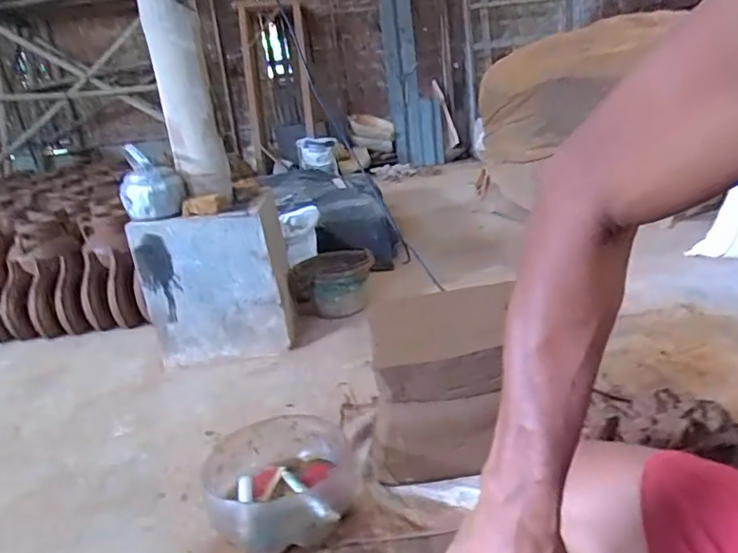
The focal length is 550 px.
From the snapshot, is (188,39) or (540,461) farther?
(188,39)

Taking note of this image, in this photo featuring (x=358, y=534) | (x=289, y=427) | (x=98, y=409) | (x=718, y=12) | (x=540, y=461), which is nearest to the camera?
(x=718, y=12)

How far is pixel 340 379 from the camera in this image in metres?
1.37

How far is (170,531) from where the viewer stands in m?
0.93

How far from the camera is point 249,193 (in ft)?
5.09

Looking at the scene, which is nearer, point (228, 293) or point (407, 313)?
point (407, 313)

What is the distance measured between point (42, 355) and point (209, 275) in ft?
2.35

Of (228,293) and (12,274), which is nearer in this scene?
(228,293)

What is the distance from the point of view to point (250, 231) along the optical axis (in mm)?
1436

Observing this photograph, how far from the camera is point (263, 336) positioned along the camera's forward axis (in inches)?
59.54

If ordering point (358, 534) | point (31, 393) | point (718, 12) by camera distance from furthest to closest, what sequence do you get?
point (31, 393), point (358, 534), point (718, 12)

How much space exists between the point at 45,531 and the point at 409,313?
74.7 cm

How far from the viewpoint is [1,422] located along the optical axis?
1353mm

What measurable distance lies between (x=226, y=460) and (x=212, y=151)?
2.771 feet

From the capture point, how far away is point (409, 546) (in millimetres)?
840

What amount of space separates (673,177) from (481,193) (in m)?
2.66

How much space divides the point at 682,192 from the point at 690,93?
2.29 inches

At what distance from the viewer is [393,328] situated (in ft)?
3.38

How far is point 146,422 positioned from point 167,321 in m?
0.33

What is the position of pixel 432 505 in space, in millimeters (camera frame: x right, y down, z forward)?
(105, 380, 902)

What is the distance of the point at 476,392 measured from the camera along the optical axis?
0.90 m

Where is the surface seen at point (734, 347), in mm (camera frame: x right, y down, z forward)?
(822, 160, 1226)

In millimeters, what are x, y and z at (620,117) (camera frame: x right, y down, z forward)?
(147, -93, 324)
